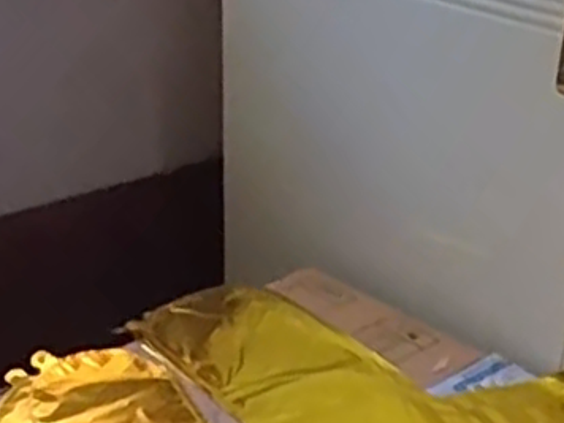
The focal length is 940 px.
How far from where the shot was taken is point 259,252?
1.235 m

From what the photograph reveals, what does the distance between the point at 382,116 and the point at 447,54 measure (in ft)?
0.367

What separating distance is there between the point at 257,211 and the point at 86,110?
9.60 inches

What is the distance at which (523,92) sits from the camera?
1.194 metres

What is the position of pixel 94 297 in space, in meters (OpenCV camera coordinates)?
(-0.239, 0.110, 1.205)

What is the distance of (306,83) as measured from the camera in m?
1.169

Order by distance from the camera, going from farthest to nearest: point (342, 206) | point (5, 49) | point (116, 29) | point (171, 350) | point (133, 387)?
point (342, 206), point (116, 29), point (5, 49), point (171, 350), point (133, 387)

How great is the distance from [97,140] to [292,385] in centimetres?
58.1

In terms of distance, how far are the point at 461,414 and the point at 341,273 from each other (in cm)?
58.4

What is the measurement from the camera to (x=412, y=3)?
3.819 feet

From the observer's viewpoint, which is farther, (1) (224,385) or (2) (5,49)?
(2) (5,49)

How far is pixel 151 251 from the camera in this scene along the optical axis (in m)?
1.220

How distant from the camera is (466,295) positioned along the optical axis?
125.7 centimetres

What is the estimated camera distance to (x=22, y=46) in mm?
1020

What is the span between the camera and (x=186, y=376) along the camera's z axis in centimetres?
74.1

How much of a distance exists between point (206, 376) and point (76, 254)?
483mm

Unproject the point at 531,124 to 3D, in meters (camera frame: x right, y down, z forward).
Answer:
(0.316, -0.110, 1.195)

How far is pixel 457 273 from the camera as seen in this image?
4.083 ft

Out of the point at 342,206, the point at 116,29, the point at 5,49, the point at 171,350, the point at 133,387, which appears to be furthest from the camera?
the point at 342,206

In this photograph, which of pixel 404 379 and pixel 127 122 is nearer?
pixel 404 379

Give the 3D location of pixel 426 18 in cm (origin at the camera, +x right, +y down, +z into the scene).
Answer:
(18.1, -23.9, 118.6)

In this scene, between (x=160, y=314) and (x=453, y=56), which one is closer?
(x=160, y=314)

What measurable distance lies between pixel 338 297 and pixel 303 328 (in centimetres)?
9.4
